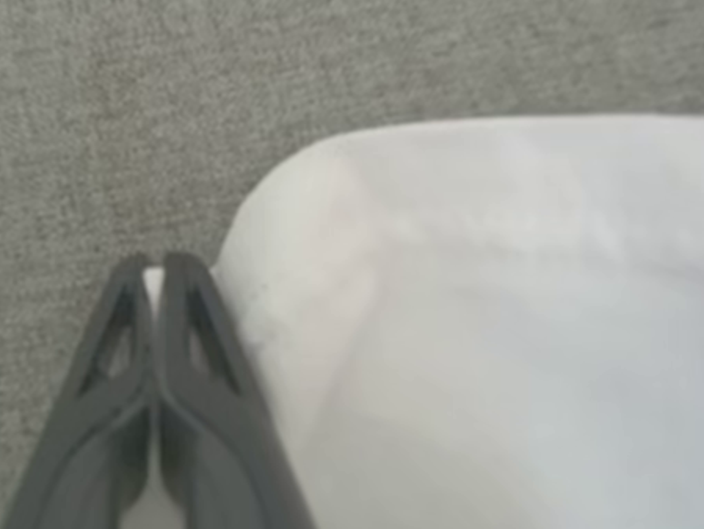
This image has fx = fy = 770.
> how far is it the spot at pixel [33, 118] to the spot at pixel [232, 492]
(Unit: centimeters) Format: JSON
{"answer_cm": 4.9}
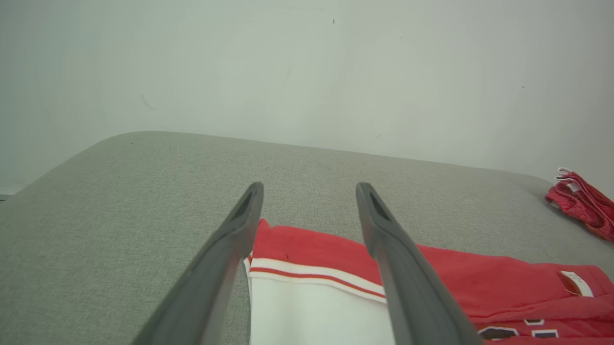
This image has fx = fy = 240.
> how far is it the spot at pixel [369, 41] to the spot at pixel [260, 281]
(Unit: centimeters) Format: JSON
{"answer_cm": 53.6}
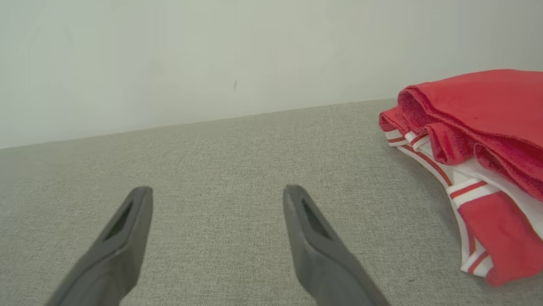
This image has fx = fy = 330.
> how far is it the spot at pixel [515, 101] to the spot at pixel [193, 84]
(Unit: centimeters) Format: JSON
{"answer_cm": 44.8}
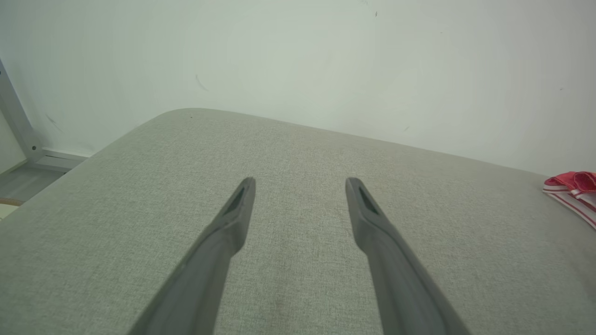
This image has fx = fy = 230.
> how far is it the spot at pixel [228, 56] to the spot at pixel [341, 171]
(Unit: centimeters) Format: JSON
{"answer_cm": 41.5}
